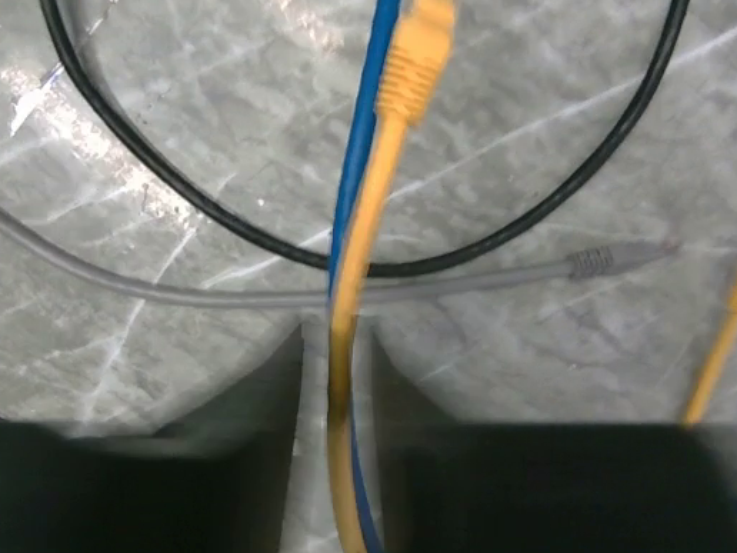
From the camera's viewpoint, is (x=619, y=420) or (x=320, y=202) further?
(x=619, y=420)

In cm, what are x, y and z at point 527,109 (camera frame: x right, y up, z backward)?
(6.3, 6.7, -22.3)

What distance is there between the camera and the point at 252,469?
0.086 meters

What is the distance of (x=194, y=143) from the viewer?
0.724 ft

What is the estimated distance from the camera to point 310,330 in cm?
23.8

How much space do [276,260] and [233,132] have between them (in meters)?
0.054

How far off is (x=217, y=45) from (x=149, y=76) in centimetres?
3.0

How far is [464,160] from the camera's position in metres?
0.226

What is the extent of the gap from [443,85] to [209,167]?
0.324 feet

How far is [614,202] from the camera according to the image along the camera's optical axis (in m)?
0.232

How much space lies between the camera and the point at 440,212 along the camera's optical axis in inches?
9.06

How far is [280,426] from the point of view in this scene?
114 millimetres

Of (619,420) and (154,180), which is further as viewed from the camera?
(619,420)

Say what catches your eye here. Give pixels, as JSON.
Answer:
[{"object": "yellow plug", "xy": [429, 6]}, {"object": "blue cable", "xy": [352, 163]}, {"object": "yellow cable", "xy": [373, 206]}]

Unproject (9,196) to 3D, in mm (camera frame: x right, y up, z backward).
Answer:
(-146, 32, -222)

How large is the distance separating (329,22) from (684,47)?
0.462 feet

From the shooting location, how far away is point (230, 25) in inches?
8.35
